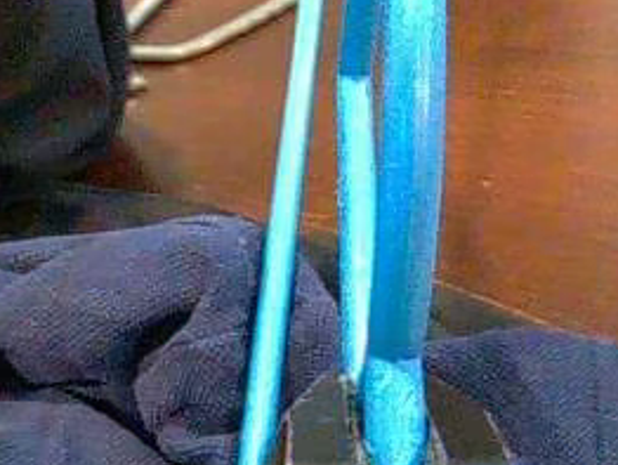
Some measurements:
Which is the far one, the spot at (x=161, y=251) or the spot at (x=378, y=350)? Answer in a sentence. The more distant is the spot at (x=161, y=251).
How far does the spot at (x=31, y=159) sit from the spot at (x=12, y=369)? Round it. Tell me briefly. roughly 12 cm
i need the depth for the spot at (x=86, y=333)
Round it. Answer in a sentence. The camera is 18 cm from the spot at (x=86, y=333).
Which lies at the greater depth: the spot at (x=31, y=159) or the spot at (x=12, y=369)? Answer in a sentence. The spot at (x=31, y=159), it's more distant.
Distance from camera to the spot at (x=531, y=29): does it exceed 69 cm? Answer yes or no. No
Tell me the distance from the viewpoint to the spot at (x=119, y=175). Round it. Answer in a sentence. The camera is 33 cm from the spot at (x=119, y=175).
